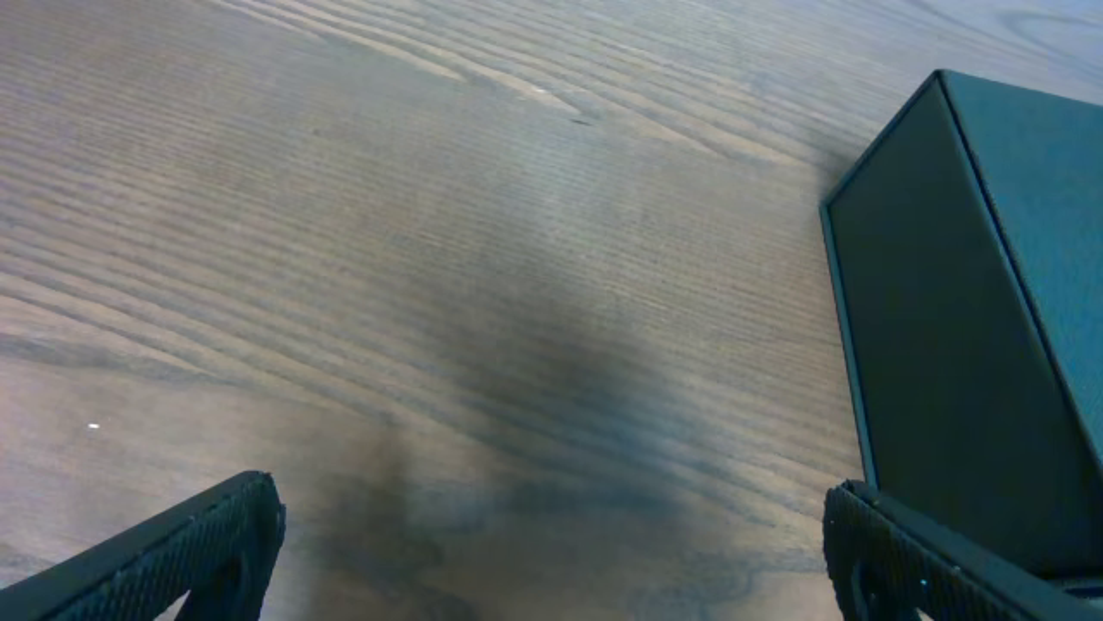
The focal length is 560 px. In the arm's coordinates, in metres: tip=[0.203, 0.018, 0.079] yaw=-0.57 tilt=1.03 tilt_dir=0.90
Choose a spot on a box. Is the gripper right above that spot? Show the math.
Box: at (962, 209)
Going straight down, the gripper lands at: (503, 578)
Gap right in the picture ~ 0.141 m
Gap up in the picture ~ 0.107 m
Picture right, in the arm's axes = (cos(yaw), sin(yaw)) = (cos(-0.57), sin(-0.57)) = (0.842, -0.540)
Picture up, in the arm's axes = (-sin(yaw), cos(yaw)) = (0.540, 0.842)
Move = gap right * picture right + gap up * picture up = 0.141 * (0.842, -0.540) + 0.107 * (0.540, 0.842) = (0.177, 0.014) m
New position = tip + move = (0.203, 0.018) + (0.177, 0.014) = (0.380, 0.032) m
Distance to move = sqrt(0.177**2 + 0.014**2) = 0.178 m
Lined up (within 0.02 m)? 0.178 >= 0.02, so no
